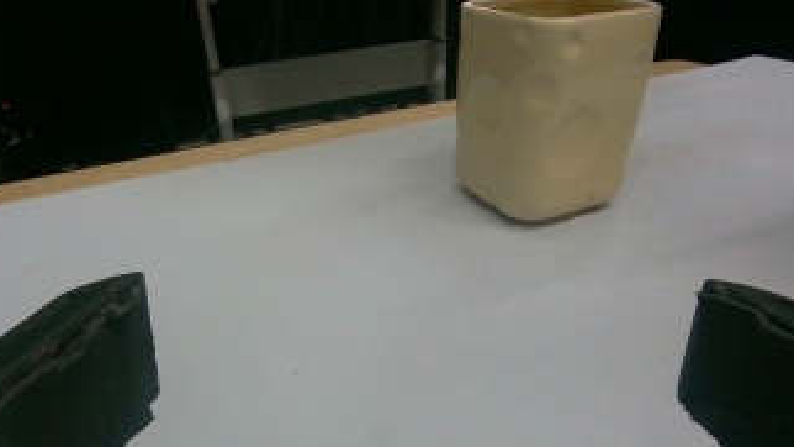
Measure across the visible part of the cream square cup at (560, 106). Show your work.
Physical size ≈ 9.9 cm
Opposite edges: (457, 101), (639, 111)
Apparent size = √((639 − 457)² + (111 − 101)²) = 182 px
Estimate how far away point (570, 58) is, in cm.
25.4
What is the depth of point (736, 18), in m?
0.952
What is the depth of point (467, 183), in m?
0.337
